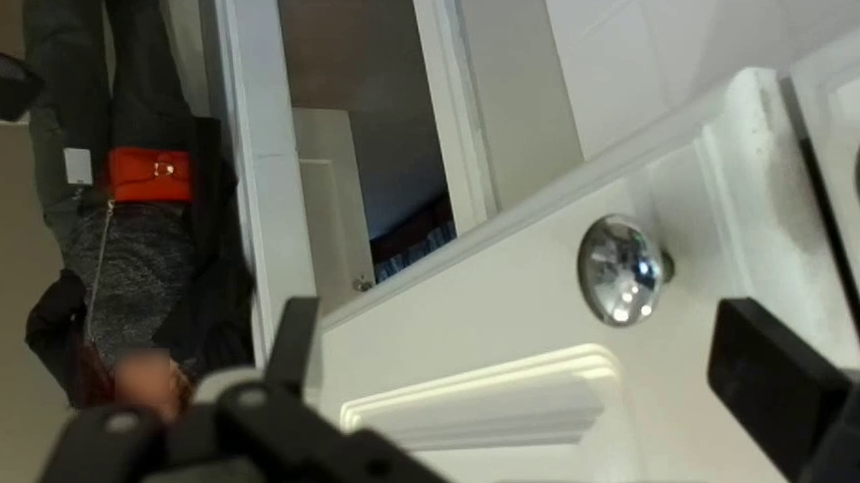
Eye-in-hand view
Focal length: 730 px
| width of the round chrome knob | 1 inch. |
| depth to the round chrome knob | 8 inches. |
